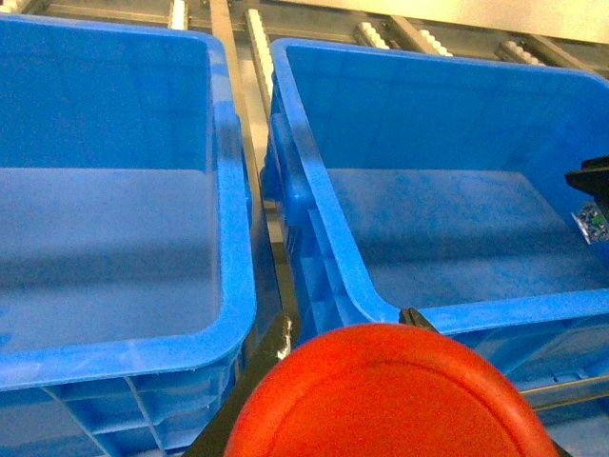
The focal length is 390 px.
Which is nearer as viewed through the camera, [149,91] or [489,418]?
[489,418]

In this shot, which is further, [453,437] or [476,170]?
[476,170]

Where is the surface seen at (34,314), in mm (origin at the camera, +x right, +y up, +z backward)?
(-233, -61, -321)

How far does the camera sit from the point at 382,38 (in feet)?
3.149

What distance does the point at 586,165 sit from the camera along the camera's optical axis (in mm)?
333

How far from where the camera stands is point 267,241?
39.3 cm

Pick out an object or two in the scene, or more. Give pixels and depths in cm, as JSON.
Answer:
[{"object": "red button", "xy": [381, 396], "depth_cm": 6.5}]

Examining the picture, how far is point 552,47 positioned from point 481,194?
2.718ft

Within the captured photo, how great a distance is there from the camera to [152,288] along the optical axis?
353 millimetres

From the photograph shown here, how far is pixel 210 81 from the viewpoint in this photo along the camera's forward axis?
305 mm

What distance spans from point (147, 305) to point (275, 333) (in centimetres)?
28.4

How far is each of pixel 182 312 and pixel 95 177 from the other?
0.649 ft

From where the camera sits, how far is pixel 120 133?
40.1 cm

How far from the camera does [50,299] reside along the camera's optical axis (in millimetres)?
331

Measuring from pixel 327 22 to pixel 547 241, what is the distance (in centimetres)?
76.7

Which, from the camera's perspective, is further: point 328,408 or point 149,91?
point 149,91

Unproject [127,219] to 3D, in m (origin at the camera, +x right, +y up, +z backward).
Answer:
(-0.192, 0.023, -0.396)

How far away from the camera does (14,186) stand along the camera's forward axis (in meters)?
0.397
